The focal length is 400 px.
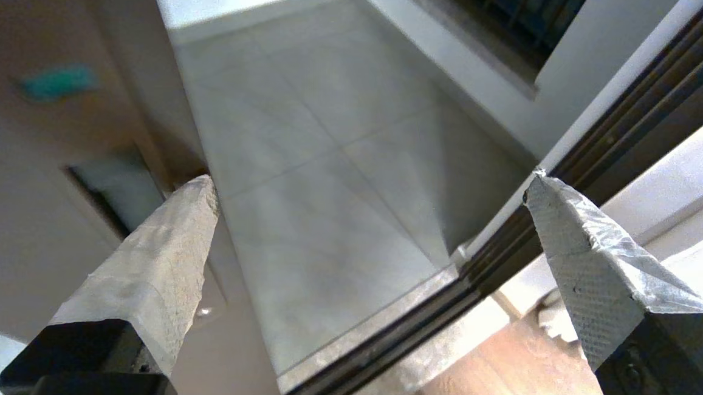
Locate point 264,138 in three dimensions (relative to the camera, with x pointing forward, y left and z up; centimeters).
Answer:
(150.0, 33.5, 22.1)

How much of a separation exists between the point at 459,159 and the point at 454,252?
39.4 cm

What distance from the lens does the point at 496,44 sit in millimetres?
1515

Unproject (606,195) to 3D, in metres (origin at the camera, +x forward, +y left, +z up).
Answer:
(0.791, -0.494, 0.004)

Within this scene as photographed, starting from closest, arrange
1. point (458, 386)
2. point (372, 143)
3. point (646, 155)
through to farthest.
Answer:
point (646, 155) < point (458, 386) < point (372, 143)

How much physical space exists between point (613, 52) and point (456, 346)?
3.203 ft

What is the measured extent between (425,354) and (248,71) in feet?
4.193

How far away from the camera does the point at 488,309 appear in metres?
1.266

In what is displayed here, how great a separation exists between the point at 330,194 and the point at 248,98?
534mm

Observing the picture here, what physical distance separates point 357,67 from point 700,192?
1329mm

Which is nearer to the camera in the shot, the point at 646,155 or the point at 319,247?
the point at 646,155

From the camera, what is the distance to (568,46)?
1283mm

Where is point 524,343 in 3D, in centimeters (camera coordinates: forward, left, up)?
(122.8, -52.7, -45.0)

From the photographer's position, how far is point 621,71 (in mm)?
681

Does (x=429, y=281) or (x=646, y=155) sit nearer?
(x=646, y=155)

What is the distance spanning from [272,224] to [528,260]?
0.790 metres

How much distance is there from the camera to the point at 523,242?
104.1 cm

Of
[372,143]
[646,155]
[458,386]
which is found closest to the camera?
[646,155]

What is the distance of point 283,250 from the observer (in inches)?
51.14

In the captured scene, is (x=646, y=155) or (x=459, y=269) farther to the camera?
(x=459, y=269)

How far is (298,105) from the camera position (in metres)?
1.601

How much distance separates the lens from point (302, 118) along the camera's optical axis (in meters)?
1.570

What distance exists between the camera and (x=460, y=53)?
1629 mm
